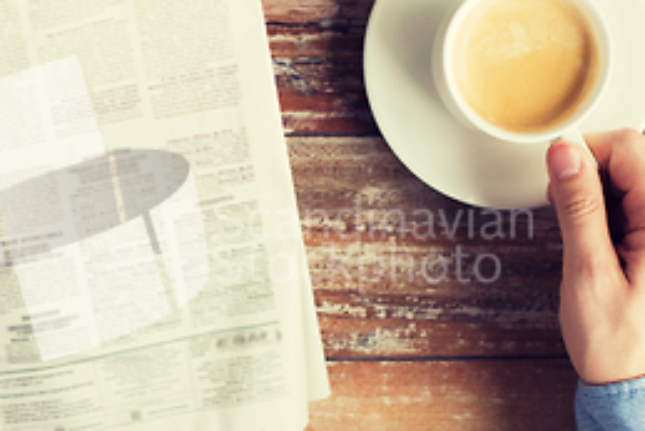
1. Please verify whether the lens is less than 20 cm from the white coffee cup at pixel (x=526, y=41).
No
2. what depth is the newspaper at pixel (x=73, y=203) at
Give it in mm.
About 448 mm from the camera.
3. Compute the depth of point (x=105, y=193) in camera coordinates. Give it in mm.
Roughly 448 mm from the viewpoint.
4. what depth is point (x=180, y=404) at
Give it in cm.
Somewhere near 47.3 cm.
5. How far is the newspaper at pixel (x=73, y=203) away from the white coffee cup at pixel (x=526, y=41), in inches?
It's about 9.6 in.
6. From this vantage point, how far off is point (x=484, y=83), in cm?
That's 44.1 cm.
